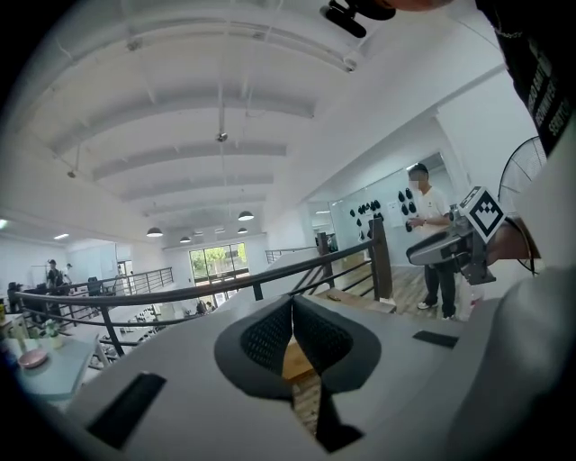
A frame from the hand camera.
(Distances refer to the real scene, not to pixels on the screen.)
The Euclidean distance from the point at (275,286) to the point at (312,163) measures 264 cm.
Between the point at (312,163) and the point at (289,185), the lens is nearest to the point at (312,163).
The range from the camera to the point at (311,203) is 446 cm.
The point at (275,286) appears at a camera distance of 243 cm.
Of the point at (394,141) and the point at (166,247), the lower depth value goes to the point at (394,141).
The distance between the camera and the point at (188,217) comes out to 540 cm.
